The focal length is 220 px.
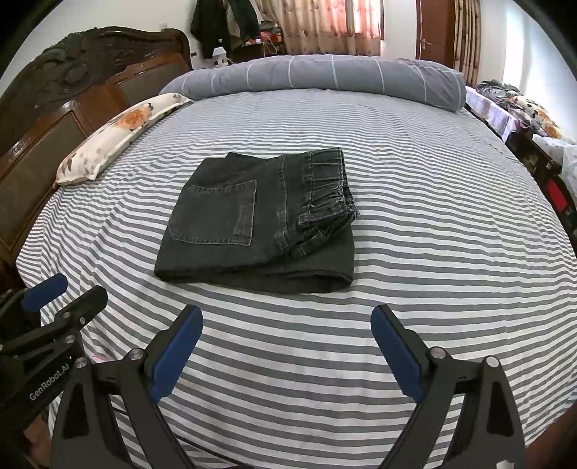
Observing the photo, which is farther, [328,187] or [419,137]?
[419,137]

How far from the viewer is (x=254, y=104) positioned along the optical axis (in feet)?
2.224

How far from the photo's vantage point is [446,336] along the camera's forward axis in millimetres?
190

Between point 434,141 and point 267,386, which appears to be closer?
point 267,386

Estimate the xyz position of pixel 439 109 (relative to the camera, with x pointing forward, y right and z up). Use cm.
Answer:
(67.0, 67.4, 59.4)

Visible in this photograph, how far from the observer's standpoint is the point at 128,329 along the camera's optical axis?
22.9cm

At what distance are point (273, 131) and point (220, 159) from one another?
19.9cm

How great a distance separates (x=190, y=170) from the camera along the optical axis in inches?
16.75

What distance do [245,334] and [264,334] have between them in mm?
21

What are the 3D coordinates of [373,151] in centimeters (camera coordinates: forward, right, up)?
(41.2, 18.3, 19.5)

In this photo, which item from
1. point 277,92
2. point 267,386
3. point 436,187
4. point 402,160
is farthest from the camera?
point 277,92

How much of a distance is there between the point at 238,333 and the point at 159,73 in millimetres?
1745

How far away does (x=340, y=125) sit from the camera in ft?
1.647

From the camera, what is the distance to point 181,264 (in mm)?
253

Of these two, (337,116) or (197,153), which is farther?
(337,116)

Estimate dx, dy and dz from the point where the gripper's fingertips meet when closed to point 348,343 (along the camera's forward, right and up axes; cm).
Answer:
(7.6, 6.3, -6.4)

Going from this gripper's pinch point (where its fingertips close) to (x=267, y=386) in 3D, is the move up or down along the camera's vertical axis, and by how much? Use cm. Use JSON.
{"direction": "down", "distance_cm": 10.4}

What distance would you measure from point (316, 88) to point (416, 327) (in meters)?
0.951

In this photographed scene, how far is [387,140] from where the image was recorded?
442mm

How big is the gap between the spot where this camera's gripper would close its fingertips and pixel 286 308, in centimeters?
11.1

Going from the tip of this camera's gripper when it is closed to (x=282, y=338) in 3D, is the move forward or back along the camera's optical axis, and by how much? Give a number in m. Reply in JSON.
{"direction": "forward", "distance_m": 0.085}

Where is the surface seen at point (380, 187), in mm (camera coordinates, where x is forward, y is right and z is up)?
(337, 156, 95)

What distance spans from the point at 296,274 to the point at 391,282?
0.114m

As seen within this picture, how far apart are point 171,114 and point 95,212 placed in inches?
25.73

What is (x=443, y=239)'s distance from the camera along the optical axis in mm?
264

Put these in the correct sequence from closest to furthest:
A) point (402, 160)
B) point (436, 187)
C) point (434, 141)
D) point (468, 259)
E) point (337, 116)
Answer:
point (468, 259), point (436, 187), point (402, 160), point (434, 141), point (337, 116)

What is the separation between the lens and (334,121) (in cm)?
52.0
